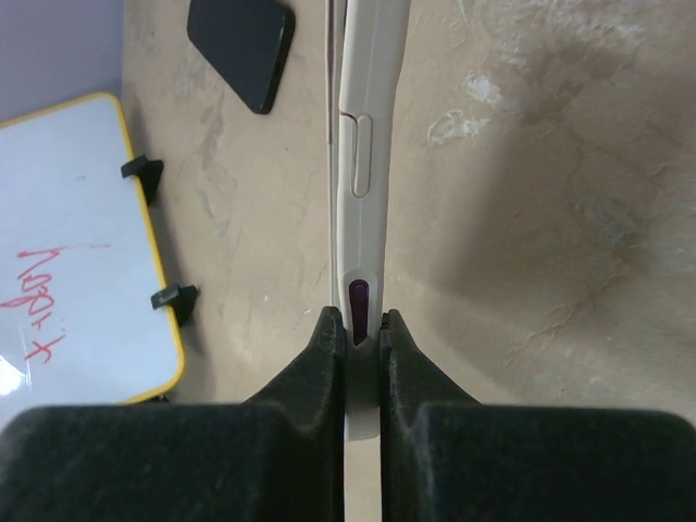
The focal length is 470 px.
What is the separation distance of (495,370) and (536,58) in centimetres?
12.2

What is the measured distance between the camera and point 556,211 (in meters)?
0.168

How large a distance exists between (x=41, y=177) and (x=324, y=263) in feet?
1.270

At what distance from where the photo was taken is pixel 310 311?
0.990ft

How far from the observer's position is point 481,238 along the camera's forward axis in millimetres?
195

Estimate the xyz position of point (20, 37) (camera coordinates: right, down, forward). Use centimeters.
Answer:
(-38.0, -25.9, 56.4)

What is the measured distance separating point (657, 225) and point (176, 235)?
435 mm

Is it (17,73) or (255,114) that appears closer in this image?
(255,114)

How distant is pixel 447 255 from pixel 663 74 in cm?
10.3

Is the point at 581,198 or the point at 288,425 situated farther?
the point at 581,198

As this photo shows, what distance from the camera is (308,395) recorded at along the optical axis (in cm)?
8.1

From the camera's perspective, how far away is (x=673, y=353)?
141 millimetres

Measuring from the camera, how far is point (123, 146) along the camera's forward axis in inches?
20.24

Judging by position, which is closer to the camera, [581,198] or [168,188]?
[581,198]

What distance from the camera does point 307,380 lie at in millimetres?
88

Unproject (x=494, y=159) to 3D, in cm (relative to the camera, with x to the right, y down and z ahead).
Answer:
(5.8, -4.1, 18.7)

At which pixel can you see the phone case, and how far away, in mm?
(246, 46), 326 mm

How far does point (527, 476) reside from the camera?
3.1 centimetres
